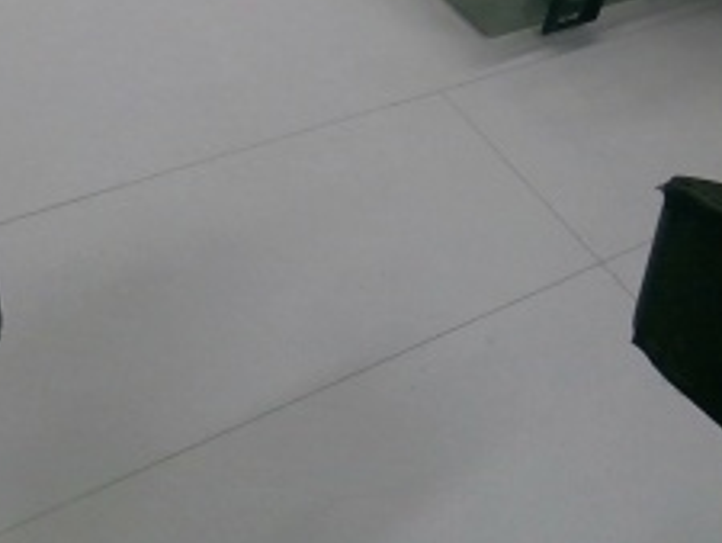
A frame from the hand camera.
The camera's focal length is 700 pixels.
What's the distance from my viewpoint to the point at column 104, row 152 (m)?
0.232
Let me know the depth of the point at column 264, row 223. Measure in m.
0.226
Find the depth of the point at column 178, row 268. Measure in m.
0.210
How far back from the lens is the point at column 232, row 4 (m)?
0.294
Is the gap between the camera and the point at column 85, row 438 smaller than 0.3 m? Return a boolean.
True
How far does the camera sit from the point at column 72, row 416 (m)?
0.176
